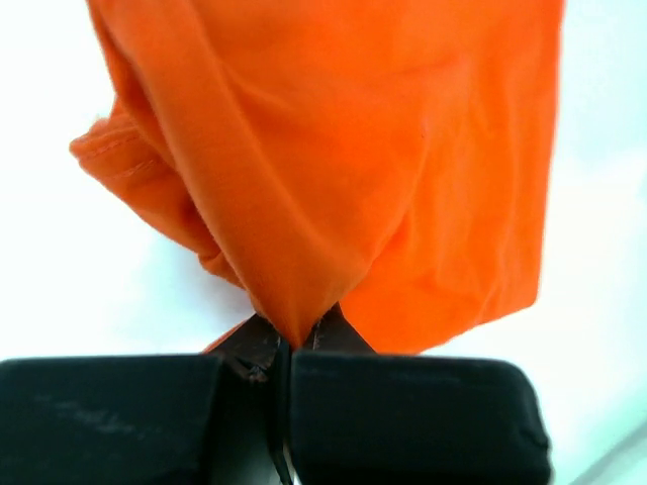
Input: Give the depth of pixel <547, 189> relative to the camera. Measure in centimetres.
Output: 25.1 cm.
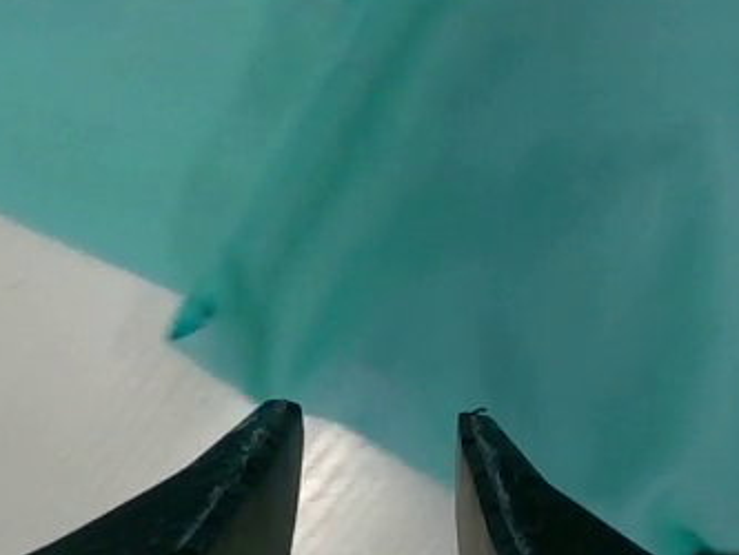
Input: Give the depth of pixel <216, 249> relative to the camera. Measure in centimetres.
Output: 24.2 cm.
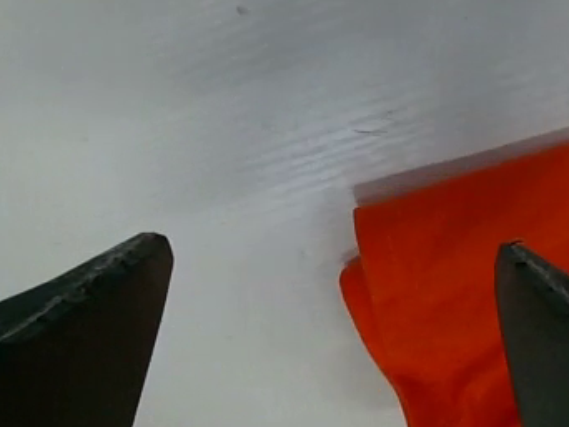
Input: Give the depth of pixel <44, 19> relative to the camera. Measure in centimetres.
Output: 21.2 cm.
